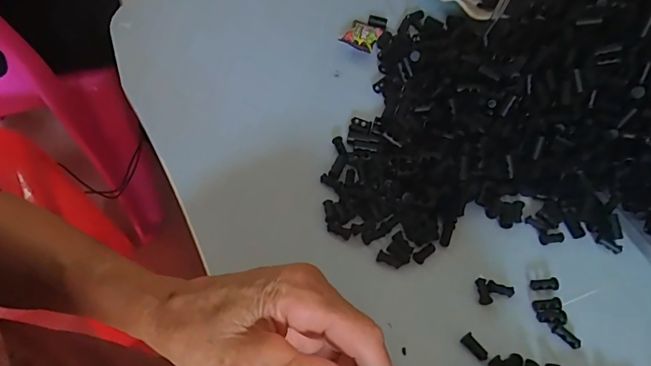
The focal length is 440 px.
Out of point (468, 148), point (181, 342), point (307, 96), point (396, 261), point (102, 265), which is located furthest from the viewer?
point (307, 96)

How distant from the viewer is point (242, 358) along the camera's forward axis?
19.3cm

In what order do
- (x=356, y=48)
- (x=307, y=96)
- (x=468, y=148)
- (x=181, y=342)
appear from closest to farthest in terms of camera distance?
1. (x=181, y=342)
2. (x=468, y=148)
3. (x=356, y=48)
4. (x=307, y=96)

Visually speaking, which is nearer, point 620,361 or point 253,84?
point 620,361

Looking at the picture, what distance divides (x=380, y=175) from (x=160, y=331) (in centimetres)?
17.7

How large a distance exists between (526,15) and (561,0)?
0.086ft

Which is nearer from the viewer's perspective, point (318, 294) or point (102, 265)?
point (318, 294)

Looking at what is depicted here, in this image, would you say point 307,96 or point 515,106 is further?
point 307,96

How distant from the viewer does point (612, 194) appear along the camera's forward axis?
31.2 cm

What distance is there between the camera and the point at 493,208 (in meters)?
0.313

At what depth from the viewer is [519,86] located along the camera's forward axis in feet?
1.097

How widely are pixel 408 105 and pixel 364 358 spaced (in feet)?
0.728

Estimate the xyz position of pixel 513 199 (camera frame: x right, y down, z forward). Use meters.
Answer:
(0.137, 0.012, 0.320)

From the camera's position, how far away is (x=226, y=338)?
0.199 meters

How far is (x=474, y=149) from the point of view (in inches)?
12.73

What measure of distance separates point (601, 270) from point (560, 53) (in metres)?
0.162

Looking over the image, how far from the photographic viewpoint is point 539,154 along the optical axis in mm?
323

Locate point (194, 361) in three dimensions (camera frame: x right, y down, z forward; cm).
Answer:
(-6.0, 8.2, 20.1)

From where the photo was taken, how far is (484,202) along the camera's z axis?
0.311 meters

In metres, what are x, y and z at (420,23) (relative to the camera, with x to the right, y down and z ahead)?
(0.094, -0.156, 0.432)

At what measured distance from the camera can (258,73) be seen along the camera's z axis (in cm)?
50.7

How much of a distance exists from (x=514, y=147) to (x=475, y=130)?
3.1 centimetres

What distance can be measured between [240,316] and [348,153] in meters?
0.165
